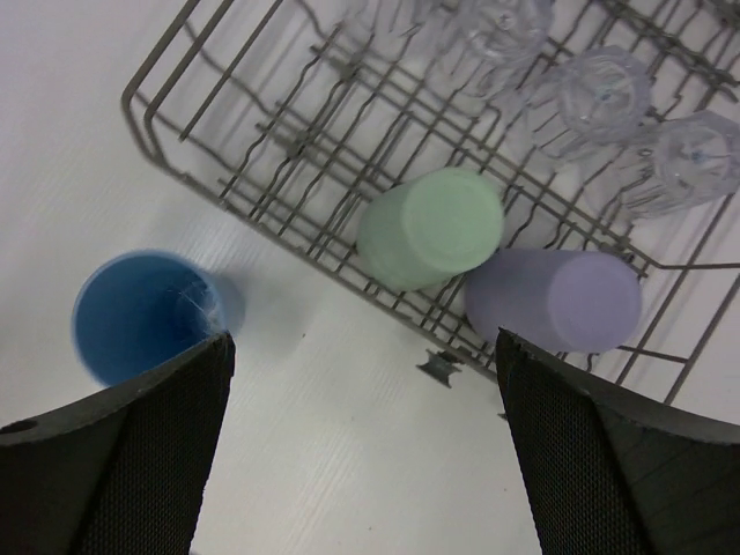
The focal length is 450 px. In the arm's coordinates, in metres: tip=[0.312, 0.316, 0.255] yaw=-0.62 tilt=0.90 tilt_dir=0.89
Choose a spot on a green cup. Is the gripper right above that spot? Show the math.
Green cup: at (430, 227)
Going straight down, the gripper lands at: (343, 312)
Gap right in the image: about 0.045 m
Gap up in the image: about 0.053 m
Image right, in the arm's axes = (cos(yaw), sin(yaw)) = (cos(-0.62), sin(-0.62)) = (0.814, -0.581)
Image up, in the arm's axes = (-sin(yaw), cos(yaw)) = (0.581, 0.814)
Move = gap right * image right + gap up * image up = 0.045 * (0.814, -0.581) + 0.053 * (0.581, 0.814) = (0.067, 0.017) m
Goal = tip + move = (0.312, 0.316) + (0.067, 0.017) = (0.379, 0.333) m
Distance to move = sqrt(0.067^2 + 0.017^2) = 0.069 m
Lined up (within 0.02 m)? 0.069 >= 0.02, so no
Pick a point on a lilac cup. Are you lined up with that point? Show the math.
Lilac cup: at (555, 298)
Going straight down, the gripper lands at: (343, 312)
Gap right in the image: about 0.120 m
Gap up in the image: about 0.012 m
Image right, in the arm's axes = (cos(yaw), sin(yaw)) = (cos(-0.62), sin(-0.62)) = (0.814, -0.581)
Image up, in the arm's axes = (-sin(yaw), cos(yaw)) = (0.581, 0.814)
Move = gap right * image right + gap up * image up = 0.120 * (0.814, -0.581) + 0.012 * (0.581, 0.814) = (0.105, -0.060) m
Goal = tip + move = (0.312, 0.316) + (0.105, -0.060) = (0.417, 0.256) m
Distance to move = sqrt(0.105^2 + (-0.060)^2) = 0.121 m
Lined up (within 0.02 m)? 0.121 >= 0.02, so no
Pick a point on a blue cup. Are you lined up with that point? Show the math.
Blue cup: at (145, 316)
Going straight down, the gripper lands at: (343, 312)
Gap right in the image: about -0.145 m
Gap up in the image: about 0.001 m
Image right, in the arm's axes = (cos(yaw), sin(yaw)) = (cos(-0.62), sin(-0.62)) = (0.814, -0.581)
Image up, in the arm's axes = (-sin(yaw), cos(yaw)) = (0.581, 0.814)
Move = gap right * image right + gap up * image up = -0.145 * (0.814, -0.581) + 0.001 * (0.581, 0.814) = (-0.117, 0.085) m
Goal = tip + move = (0.312, 0.316) + (-0.117, 0.085) = (0.195, 0.401) m
Distance to move = sqrt((-0.117)^2 + 0.085^2) = 0.145 m
Lined up (within 0.02 m)? 0.145 >= 0.02, so no
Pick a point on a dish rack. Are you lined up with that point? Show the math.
Dish rack: at (232, 174)
Going straight down, the gripper lands at: (343, 312)
Gap right in the image: about -0.093 m
Gap up in the image: about 0.118 m
Image right, in the arm's axes = (cos(yaw), sin(yaw)) = (cos(-0.62), sin(-0.62)) = (0.814, -0.581)
Image up, in the arm's axes = (-sin(yaw), cos(yaw)) = (0.581, 0.814)
Move = gap right * image right + gap up * image up = -0.093 * (0.814, -0.581) + 0.118 * (0.581, 0.814) = (-0.007, 0.150) m
Goal = tip + move = (0.312, 0.316) + (-0.007, 0.150) = (0.305, 0.466) m
Distance to move = sqrt((-0.007)^2 + 0.150^2) = 0.150 m
Lined up (within 0.02 m)? 0.150 >= 0.02, so no
